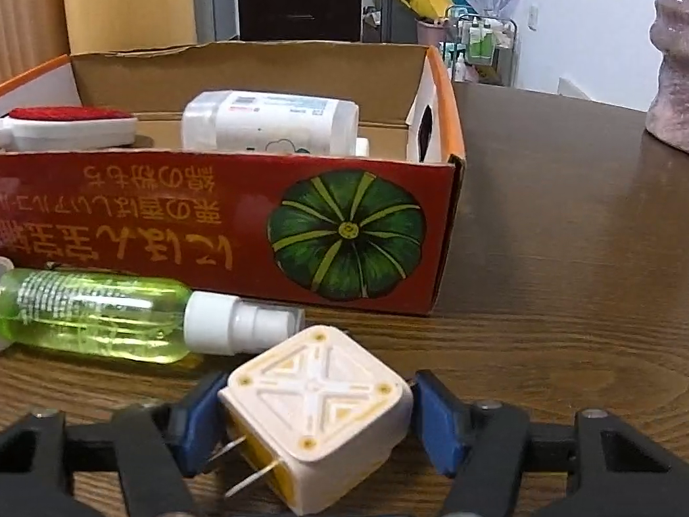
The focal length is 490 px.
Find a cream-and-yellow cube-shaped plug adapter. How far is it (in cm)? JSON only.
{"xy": [317, 411], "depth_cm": 11.5}
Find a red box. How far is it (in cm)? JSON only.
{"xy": [313, 229], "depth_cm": 18.2}
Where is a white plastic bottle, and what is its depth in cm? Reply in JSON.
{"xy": [233, 120], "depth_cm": 22.0}
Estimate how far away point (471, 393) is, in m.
0.170
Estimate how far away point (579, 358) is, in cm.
18.1
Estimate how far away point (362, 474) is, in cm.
12.1
